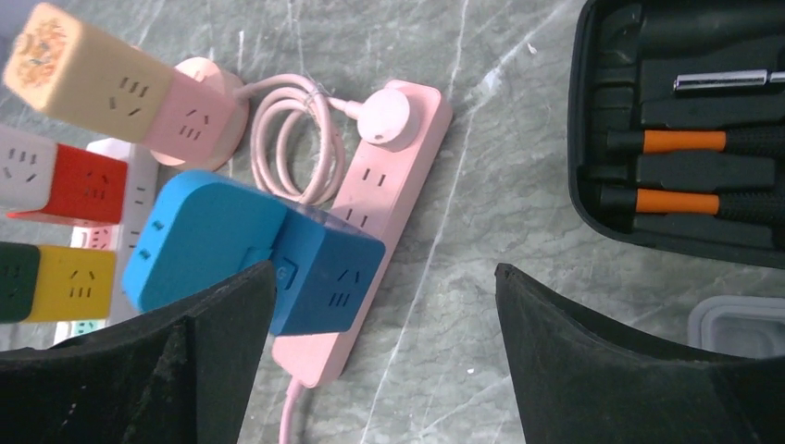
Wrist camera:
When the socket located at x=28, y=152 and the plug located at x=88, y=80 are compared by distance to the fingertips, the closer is the plug.
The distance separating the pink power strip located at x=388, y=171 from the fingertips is 4 in.
